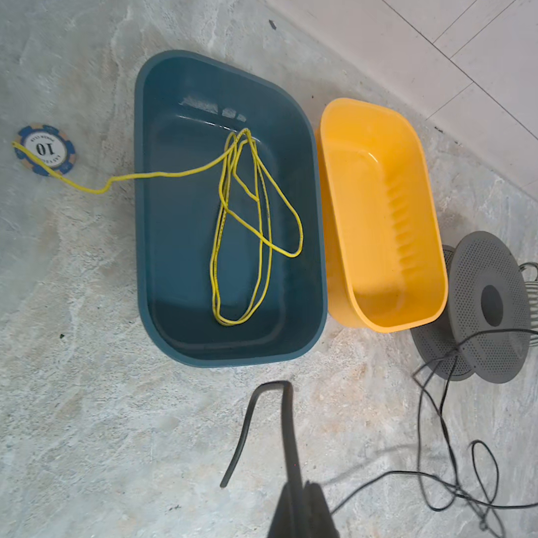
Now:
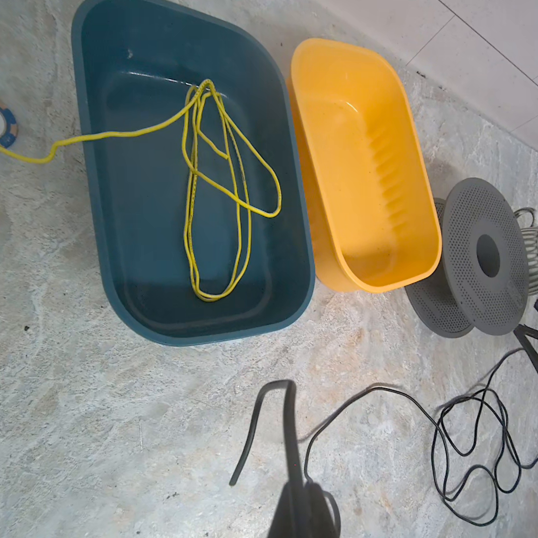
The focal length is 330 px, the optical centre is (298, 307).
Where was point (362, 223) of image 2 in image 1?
[374, 264]
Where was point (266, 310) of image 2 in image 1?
[278, 338]
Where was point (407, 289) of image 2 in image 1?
[413, 331]
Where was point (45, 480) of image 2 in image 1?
[61, 480]
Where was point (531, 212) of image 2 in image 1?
[536, 266]
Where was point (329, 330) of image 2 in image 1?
[334, 362]
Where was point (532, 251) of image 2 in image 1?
[535, 304]
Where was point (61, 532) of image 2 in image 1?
[69, 532]
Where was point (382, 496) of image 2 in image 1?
[373, 532]
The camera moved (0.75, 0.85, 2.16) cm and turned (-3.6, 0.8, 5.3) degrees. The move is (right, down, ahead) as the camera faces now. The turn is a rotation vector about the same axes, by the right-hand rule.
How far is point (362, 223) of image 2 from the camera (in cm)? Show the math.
In image 1: (374, 264)
Lens distortion: small, but non-square pixels can throw off triangulation
Depth by eye ≈ 41.5 cm
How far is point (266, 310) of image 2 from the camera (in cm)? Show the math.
In image 1: (278, 338)
Lens distortion: small
With the camera's turn undone = (278, 338) rotated by (3.6, -0.8, -5.3) degrees = (275, 319)
Parallax in x = 275 − 266 = 9 px, too small to triangulate
Depth by eye ≈ 31.6 cm
